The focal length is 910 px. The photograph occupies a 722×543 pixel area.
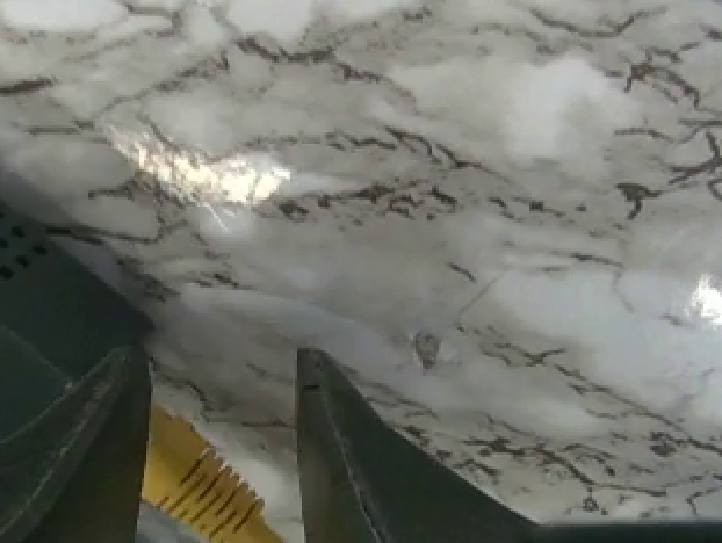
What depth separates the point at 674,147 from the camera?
13.9cm

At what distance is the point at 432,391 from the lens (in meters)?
0.163

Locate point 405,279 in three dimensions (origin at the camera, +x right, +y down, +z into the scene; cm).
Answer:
(0.7, 0.1, 15.6)

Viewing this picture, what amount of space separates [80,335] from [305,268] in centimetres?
4.0

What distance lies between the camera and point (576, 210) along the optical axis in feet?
0.478

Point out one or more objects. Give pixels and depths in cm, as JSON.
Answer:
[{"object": "worktop", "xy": [432, 107], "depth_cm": 14.5}, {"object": "yellow plug", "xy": [200, 490], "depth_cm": 16.3}]

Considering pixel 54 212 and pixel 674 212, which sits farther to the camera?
pixel 54 212

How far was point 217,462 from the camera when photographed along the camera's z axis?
0.167 metres

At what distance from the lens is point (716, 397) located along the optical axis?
153mm

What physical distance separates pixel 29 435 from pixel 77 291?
0.059 meters

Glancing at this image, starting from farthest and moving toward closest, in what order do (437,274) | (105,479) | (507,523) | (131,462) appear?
(437,274)
(131,462)
(105,479)
(507,523)

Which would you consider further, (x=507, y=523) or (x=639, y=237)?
(x=639, y=237)

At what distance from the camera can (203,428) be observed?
6.97 inches

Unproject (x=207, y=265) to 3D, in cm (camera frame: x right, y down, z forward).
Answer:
(-2.8, -0.1, 16.3)

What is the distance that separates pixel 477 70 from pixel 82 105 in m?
0.069

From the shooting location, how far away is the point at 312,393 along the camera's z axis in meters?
0.122

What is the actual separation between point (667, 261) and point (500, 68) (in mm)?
39

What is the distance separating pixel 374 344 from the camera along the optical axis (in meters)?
0.162
